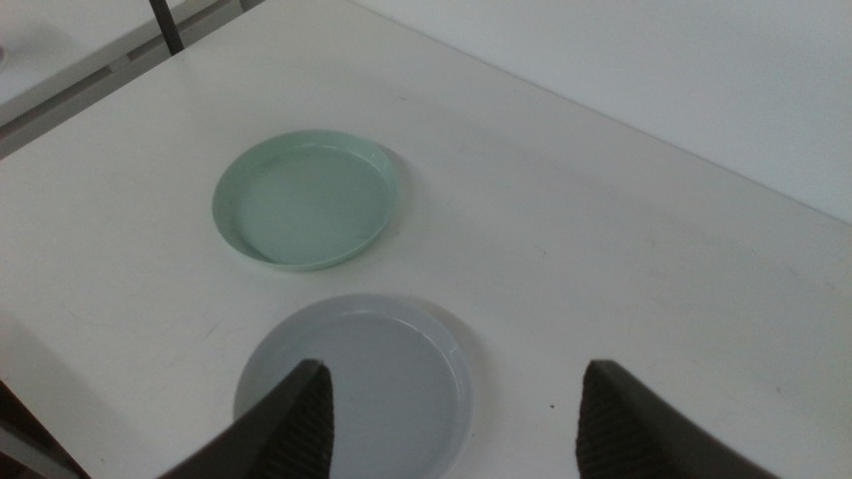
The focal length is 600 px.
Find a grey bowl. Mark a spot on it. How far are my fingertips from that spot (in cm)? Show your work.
Where the fingertips would meet: at (459, 398), depth ≈ 11.9 cm
Grey bowl: at (353, 386), depth ≈ 49.6 cm
Forward = object depth − fingertip depth = 49.6 − 11.9 = 37.7 cm
Right of the fingertips ≈ -6.7 cm
Down from the fingertips ≈ 9.0 cm
Distance = √(forward² + right² + down²) = √(37.7² + (-6.7)² + 9.0²) = 39.3 cm
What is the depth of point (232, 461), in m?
0.08
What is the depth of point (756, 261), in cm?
55.9
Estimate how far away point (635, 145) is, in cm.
64.5
